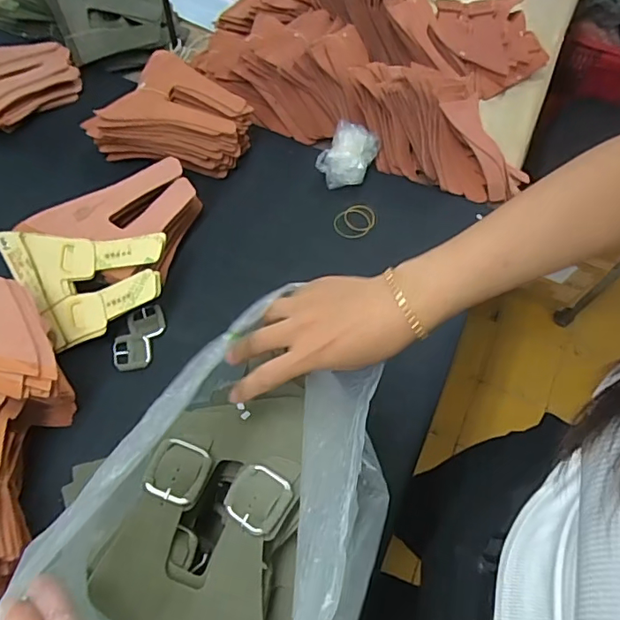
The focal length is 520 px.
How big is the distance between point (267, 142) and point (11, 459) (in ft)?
1.804

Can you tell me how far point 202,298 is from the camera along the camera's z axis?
0.695 meters

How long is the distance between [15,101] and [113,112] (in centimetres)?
17.5

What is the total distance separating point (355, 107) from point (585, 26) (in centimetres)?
86.3

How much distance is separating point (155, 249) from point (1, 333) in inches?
7.06

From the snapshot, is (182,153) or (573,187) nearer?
(573,187)

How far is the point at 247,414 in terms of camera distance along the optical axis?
442 millimetres

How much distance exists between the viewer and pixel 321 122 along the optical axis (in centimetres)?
82.7

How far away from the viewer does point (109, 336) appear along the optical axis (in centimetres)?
63.2

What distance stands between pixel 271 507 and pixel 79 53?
797 mm

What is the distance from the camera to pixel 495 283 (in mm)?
369

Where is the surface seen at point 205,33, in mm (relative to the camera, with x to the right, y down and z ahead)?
(-192, -509, 948)

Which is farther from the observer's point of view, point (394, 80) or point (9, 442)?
point (394, 80)

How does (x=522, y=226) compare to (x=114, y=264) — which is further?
(x=114, y=264)

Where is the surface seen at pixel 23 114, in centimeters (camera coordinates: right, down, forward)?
(-43.0, -29.3, 77.4)

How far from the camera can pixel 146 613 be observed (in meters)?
0.353

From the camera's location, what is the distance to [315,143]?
0.831 meters

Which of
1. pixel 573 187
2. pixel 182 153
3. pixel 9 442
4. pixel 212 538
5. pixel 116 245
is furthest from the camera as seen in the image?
pixel 182 153

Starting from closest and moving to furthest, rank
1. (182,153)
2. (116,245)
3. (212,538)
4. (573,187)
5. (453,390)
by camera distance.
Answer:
(573,187) → (212,538) → (116,245) → (182,153) → (453,390)

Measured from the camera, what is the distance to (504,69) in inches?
36.19

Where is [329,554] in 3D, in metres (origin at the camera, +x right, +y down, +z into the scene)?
(0.010, 0.129, 0.272)

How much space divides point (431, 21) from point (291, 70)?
29.9 cm

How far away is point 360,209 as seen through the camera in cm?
74.4
